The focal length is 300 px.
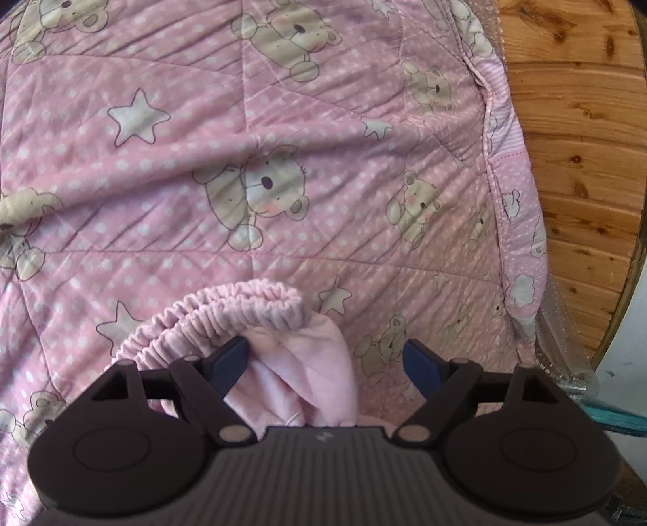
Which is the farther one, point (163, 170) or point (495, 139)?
point (495, 139)

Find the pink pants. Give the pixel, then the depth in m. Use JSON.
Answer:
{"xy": [291, 364], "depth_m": 0.148}

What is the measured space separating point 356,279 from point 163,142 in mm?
149

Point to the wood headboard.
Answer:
(574,162)

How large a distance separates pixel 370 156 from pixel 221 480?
0.635 feet

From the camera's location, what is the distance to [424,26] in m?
0.187

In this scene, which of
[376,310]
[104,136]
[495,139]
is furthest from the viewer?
[495,139]

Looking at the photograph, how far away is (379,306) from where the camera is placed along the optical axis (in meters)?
0.229

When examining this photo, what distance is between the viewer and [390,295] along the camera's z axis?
236mm

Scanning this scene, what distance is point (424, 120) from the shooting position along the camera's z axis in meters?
0.210

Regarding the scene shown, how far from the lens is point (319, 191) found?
0.174 metres

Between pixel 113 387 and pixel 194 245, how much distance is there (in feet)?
0.271

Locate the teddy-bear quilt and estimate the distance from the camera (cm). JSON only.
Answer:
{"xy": [283, 142], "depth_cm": 14.2}

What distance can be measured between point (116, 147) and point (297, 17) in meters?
0.126

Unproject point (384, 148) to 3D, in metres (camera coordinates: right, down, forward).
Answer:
(0.040, -0.088, 0.193)

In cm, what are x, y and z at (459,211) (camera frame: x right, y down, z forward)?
(13.2, -6.3, 27.2)

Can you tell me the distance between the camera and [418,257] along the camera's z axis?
9.73 inches

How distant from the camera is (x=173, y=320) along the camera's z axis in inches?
5.09

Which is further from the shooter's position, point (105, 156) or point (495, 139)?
point (495, 139)

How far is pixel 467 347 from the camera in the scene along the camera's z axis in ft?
1.216
